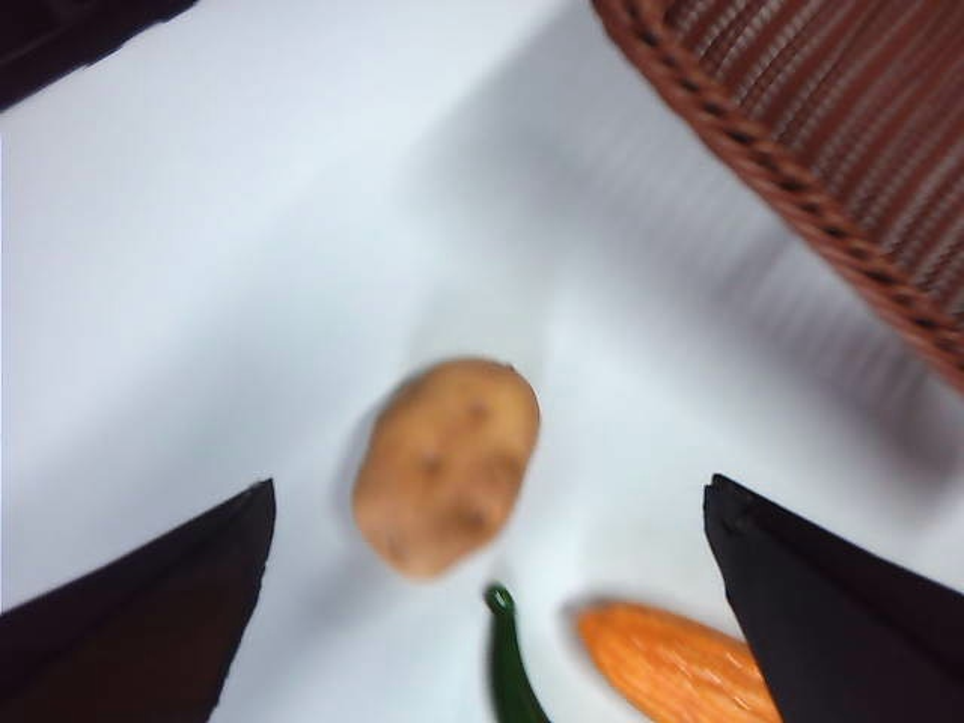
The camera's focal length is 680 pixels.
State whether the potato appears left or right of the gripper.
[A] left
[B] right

[A]

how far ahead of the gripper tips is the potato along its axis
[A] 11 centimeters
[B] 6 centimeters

[A]

